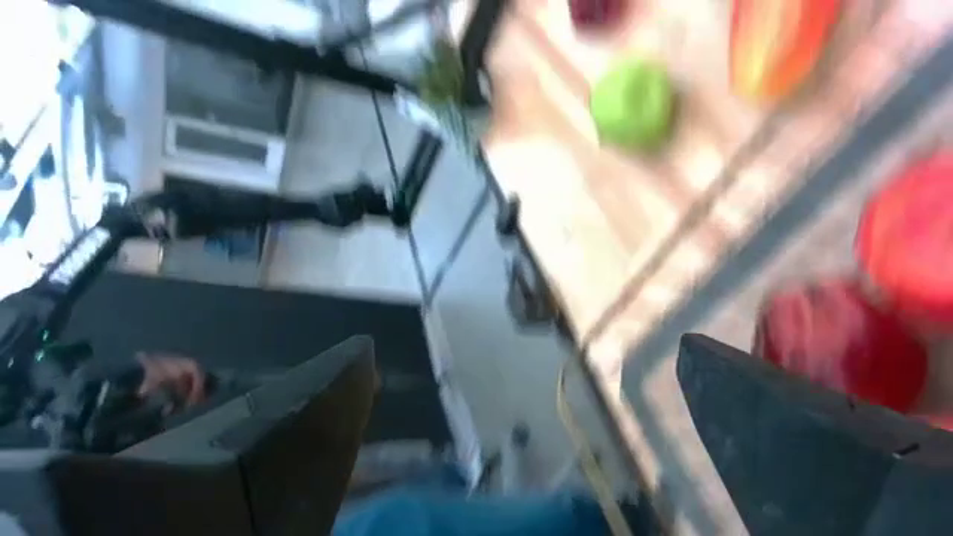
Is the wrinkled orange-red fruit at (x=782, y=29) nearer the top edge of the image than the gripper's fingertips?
Yes
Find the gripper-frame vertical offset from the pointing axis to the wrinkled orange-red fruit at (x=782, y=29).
Up by 3.6 inches
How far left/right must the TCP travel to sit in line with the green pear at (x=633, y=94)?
Right by 4.5 inches
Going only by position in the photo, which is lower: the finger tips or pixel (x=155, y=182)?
The finger tips
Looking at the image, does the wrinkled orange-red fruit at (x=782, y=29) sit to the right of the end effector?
Yes
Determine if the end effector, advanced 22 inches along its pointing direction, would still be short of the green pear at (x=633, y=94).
No
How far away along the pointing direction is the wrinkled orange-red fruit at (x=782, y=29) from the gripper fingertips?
9.0 inches
